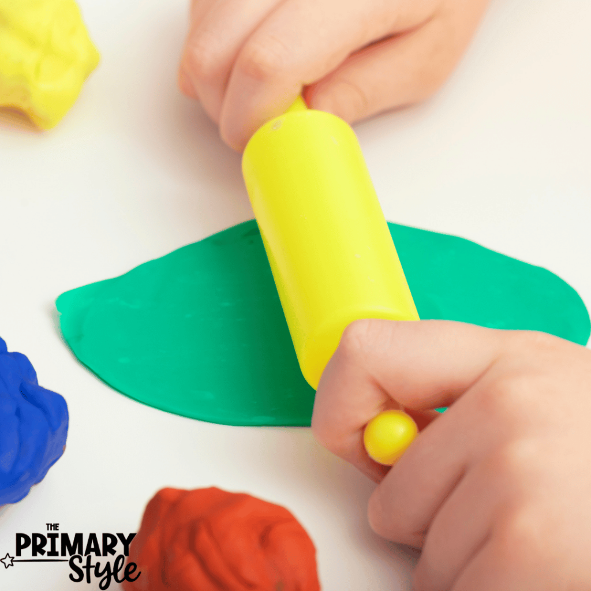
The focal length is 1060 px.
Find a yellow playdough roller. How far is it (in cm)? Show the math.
Location: (325, 244)
Opposite edges: (290, 108), (390, 463)
Apparent size = √((390 - 290)² + (463 - 108)²) = 369 px
Real size ≈ 10.0 cm
Distance = focal length × real size / apparent size = 1060 × 10.0 / 369 = 28.7 cm
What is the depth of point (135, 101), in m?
0.386
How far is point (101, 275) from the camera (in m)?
0.318
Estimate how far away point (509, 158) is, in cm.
36.5
